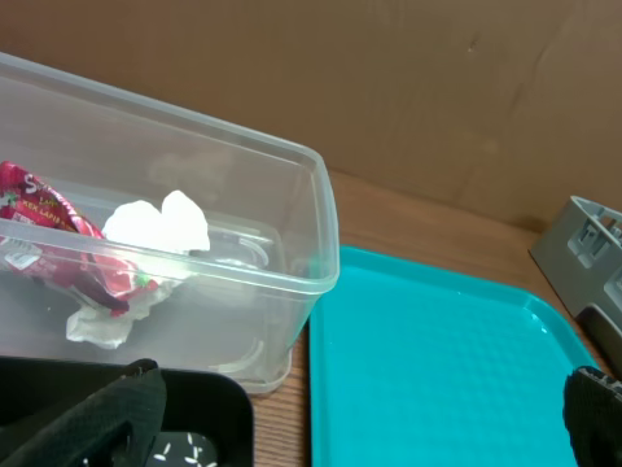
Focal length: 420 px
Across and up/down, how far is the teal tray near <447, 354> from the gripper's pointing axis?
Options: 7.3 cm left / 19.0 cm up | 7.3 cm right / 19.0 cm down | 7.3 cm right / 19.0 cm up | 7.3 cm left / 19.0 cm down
7.3 cm right / 19.0 cm down
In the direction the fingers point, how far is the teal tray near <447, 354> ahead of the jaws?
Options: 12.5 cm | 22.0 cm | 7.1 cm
22.0 cm
